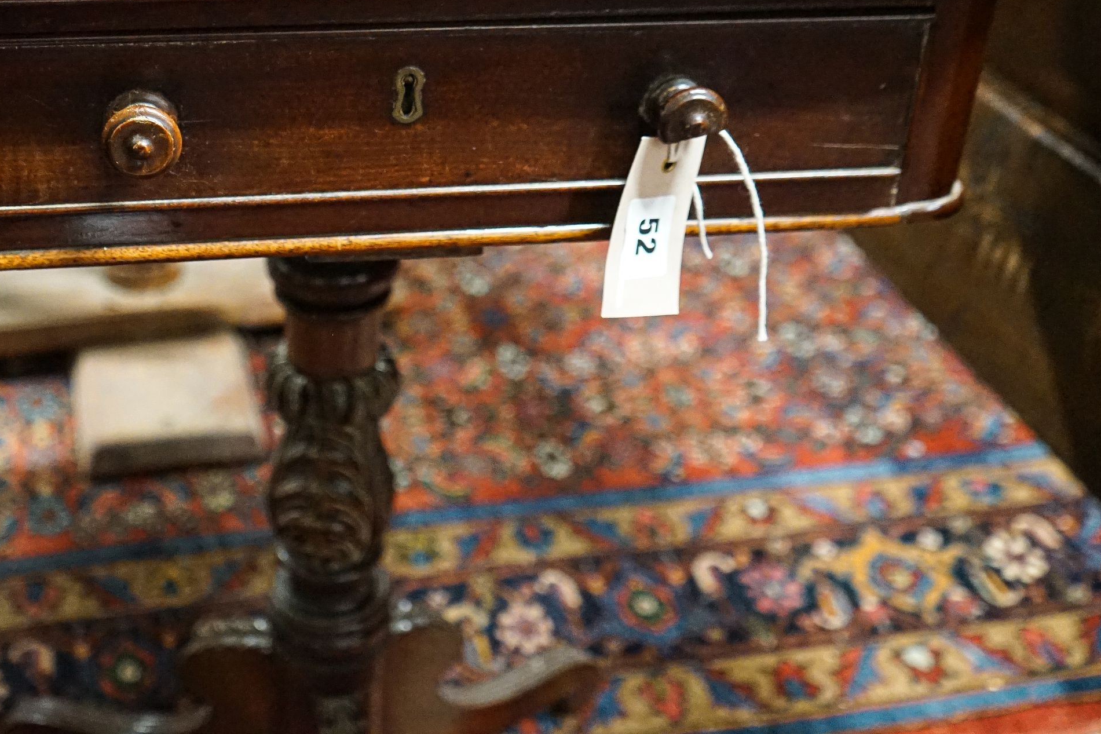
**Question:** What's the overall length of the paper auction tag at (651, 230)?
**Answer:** 6.4 centimeters

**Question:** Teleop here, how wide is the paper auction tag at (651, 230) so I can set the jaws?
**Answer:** 2.6 centimeters

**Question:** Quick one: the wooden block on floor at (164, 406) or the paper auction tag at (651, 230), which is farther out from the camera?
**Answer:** The wooden block on floor

